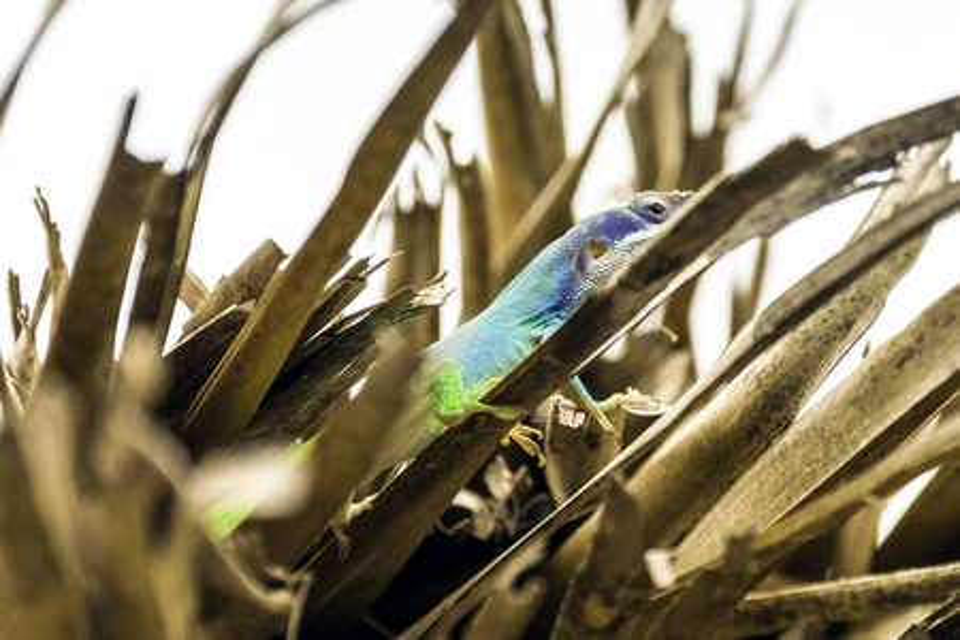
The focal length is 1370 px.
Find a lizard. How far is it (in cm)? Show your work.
Location: (510, 338)
Edge pixels: (216, 534), (690, 193)
Span in the image = sqrt((690 - 216)**2 + (534 - 193)**2) = 584 px
Real span ~ 12.5 cm
Depth = focal length * real span / span in the image = 1370 * 12.5 / 584 = 29.3 cm
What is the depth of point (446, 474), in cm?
20.1
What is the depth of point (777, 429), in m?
0.211
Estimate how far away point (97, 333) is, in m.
0.191
